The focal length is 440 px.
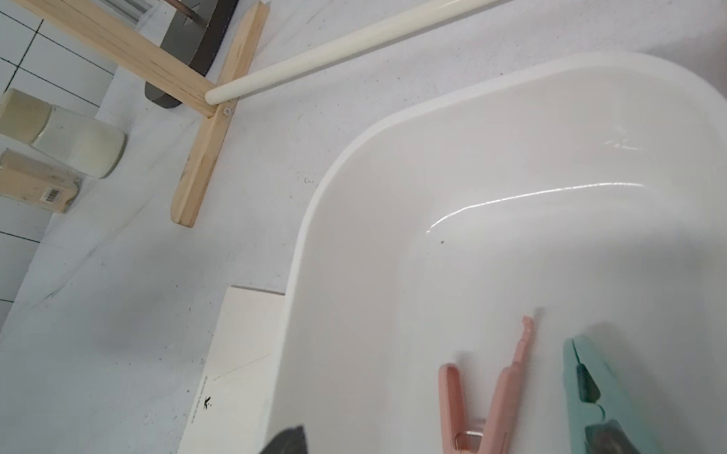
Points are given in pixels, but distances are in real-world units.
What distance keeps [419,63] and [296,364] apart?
0.629ft

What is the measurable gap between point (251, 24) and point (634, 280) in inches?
17.05

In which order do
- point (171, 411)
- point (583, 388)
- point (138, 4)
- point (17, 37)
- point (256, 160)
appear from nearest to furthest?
point (583, 388) → point (171, 411) → point (256, 160) → point (17, 37) → point (138, 4)

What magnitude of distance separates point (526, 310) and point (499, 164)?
0.060m

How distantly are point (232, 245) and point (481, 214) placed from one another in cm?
22.1

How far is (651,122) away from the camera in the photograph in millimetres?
127

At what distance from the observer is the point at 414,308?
0.718ft

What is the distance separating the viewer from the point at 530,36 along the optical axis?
0.226 meters

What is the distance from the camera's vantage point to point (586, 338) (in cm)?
14.9

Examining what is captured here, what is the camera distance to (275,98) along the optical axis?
1.322ft

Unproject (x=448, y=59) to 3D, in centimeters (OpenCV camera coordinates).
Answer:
(5.4, -9.9, 26.6)

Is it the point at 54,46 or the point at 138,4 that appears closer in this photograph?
the point at 54,46

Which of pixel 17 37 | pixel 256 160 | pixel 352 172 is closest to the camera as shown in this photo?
pixel 352 172

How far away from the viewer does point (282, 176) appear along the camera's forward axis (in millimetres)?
350

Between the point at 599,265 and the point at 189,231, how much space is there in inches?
13.93

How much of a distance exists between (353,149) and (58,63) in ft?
2.476

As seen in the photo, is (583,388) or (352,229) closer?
(583,388)

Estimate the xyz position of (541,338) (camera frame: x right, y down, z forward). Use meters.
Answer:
(0.073, 0.042, 0.169)

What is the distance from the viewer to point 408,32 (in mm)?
290

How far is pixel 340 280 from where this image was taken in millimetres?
203

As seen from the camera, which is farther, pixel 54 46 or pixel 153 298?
pixel 54 46

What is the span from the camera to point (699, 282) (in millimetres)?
134

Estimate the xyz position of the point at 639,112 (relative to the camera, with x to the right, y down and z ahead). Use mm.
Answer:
(89, -35, 127)
